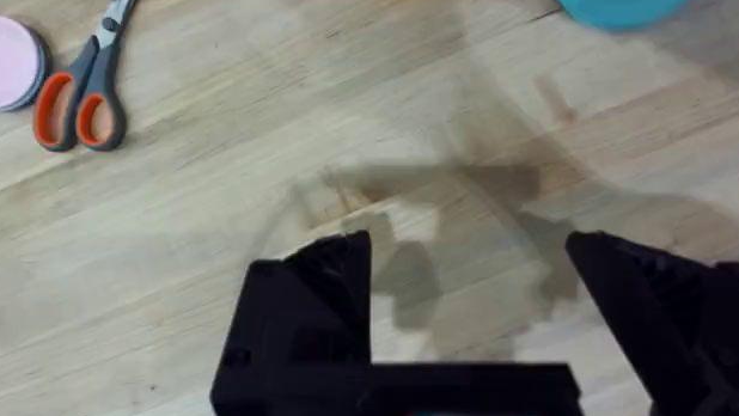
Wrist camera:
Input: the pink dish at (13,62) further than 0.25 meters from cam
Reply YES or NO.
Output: YES
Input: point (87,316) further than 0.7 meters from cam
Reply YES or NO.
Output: NO
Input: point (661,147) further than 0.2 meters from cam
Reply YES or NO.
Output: YES
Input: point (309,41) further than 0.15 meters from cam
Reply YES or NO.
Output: YES
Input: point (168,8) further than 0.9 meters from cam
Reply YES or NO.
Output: NO
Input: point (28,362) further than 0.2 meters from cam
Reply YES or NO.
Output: YES
